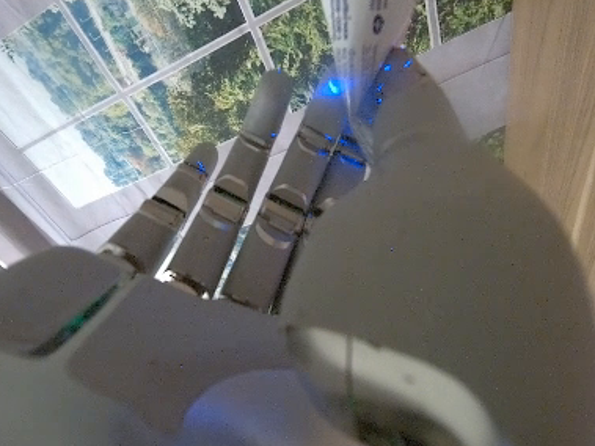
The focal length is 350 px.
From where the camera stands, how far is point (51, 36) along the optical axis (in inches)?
15.83

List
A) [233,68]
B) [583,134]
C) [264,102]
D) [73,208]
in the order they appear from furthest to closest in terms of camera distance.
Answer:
[73,208] → [233,68] → [583,134] → [264,102]

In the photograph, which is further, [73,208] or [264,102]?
[73,208]

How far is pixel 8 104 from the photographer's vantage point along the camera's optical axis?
0.448m

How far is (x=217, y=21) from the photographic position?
1.333 feet

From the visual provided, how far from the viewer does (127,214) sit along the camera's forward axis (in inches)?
22.67

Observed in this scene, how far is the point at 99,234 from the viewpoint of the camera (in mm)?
601

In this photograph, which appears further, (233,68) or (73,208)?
(73,208)

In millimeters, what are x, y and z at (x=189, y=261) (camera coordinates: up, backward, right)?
(-11, -109, -35)

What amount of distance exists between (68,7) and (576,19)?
1.707 ft

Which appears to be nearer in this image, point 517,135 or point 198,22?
point 198,22

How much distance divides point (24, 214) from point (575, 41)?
2.518ft

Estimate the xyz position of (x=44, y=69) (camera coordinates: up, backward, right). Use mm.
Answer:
(184, -425, -329)

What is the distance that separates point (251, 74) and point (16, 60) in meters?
0.302

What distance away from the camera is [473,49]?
0.455 m

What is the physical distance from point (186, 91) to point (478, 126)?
0.414 meters

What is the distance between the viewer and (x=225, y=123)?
0.487 metres

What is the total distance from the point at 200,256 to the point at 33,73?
1.588 ft

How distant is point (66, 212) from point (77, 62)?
0.253 meters

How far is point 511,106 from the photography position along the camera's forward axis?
1.628 feet

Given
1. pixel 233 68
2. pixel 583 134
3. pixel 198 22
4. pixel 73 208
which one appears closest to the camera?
pixel 583 134

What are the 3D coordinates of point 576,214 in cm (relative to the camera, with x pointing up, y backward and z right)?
(0.9, -41.8, 30.4)

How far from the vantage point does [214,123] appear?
0.486 m
